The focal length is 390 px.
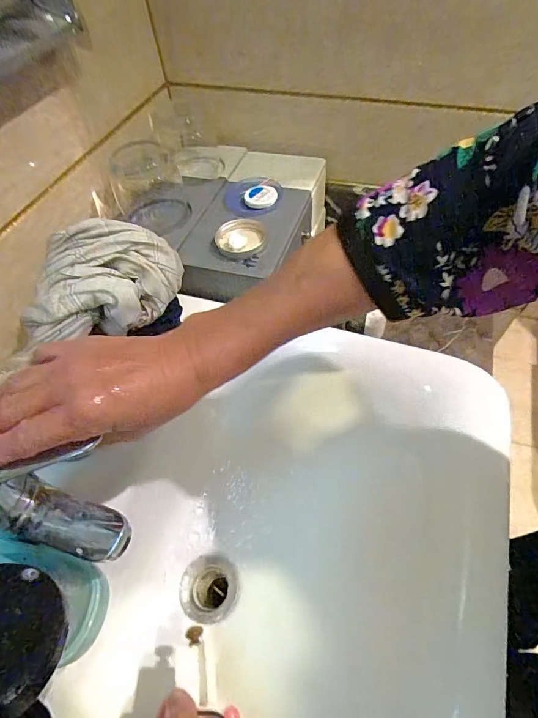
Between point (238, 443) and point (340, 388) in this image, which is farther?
point (238, 443)

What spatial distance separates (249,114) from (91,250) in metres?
0.374

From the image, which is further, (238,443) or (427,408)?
(238,443)

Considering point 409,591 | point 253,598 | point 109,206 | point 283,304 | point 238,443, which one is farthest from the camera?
point 109,206

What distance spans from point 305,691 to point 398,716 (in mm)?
72

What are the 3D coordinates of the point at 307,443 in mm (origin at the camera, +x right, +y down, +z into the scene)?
(42, 93, 425)

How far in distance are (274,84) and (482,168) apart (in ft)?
1.333

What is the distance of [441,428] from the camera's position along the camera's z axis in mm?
365

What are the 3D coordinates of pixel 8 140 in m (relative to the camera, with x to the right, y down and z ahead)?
(-0.246, -0.205, 0.365)

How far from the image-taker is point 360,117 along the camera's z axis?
1.661 feet

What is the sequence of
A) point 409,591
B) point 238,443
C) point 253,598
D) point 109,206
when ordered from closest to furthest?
1. point 409,591
2. point 253,598
3. point 238,443
4. point 109,206

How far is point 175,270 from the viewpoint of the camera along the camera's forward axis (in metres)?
0.372

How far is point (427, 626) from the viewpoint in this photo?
32.1 cm

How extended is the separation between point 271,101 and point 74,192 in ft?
0.960

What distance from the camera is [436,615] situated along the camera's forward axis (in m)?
0.323

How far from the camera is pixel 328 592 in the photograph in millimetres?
365

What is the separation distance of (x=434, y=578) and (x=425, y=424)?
0.134 meters

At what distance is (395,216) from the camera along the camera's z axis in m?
0.221

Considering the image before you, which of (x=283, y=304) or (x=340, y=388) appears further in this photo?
(x=340, y=388)

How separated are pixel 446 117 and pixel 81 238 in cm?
44.6

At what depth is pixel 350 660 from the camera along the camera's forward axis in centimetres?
32.5

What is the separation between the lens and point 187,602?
39.9 cm

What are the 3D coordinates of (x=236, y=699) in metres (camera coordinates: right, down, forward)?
(-0.027, 0.291, 0.331)
